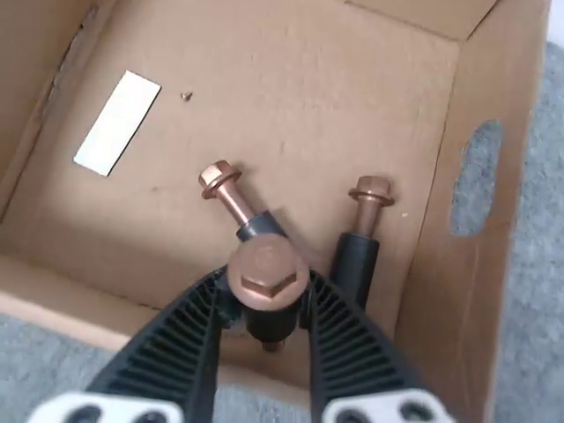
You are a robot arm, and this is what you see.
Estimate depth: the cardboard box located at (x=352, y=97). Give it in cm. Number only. 20.1
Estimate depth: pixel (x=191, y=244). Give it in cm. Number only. 17.7
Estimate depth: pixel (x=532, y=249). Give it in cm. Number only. 19.5
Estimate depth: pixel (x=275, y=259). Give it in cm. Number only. 10.6
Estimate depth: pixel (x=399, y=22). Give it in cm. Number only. 21.1
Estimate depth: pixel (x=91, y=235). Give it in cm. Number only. 17.4
